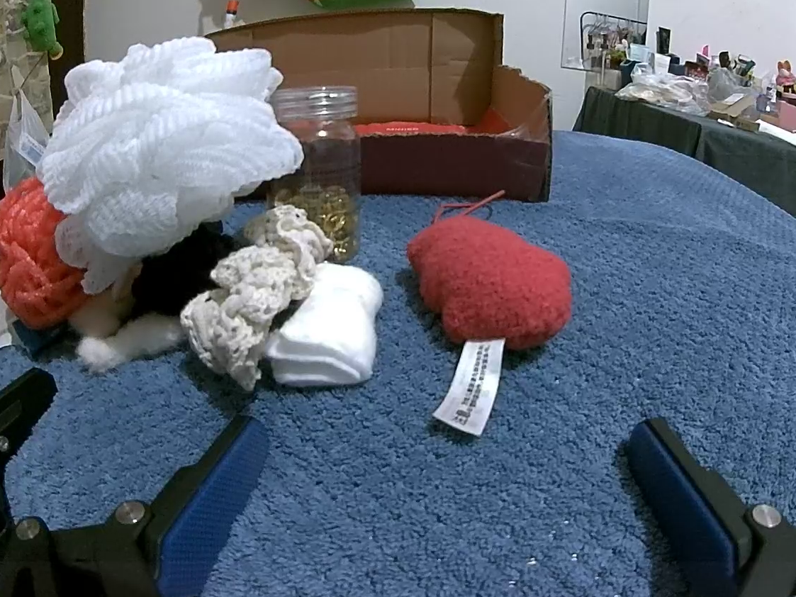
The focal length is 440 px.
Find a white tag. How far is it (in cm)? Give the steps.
Location: (471, 386)
Opposite edges: (454, 374), (496, 393)
Size in pixels = √((496 - 454)² + (393 - 374)²) = 46 px
Actual size ≈ 1.3 cm
Depth = focal length × actual size / size in pixels = 440 × 1.3 / 46 = 12.4 cm
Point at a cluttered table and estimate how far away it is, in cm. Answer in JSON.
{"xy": [765, 140], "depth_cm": 71.0}
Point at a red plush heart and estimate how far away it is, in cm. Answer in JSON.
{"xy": [492, 278], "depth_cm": 12.9}
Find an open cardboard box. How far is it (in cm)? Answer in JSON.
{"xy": [446, 140], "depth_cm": 23.1}
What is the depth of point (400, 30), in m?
0.413
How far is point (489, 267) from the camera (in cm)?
13.3
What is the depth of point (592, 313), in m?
0.158
